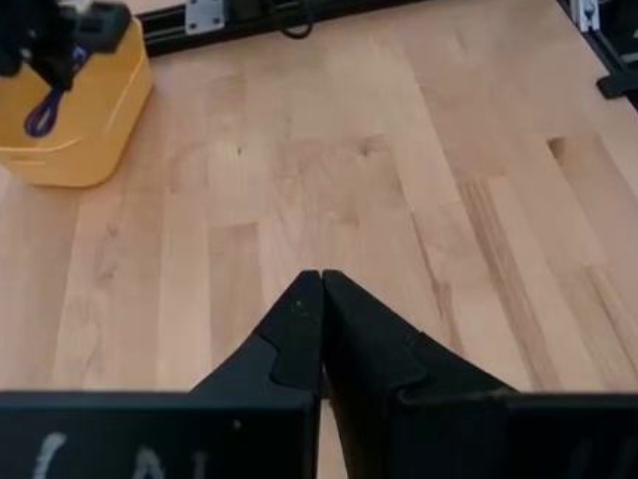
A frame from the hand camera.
Question: how much to nudge the hand left or right for the yellow bin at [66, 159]
I need it in cm.
Answer: Left by 22 centimetres.

Question: How far is the yellow bin beyond where the jaws currently end, along the gripper axis? I need it in cm.
Answer: 36 centimetres.

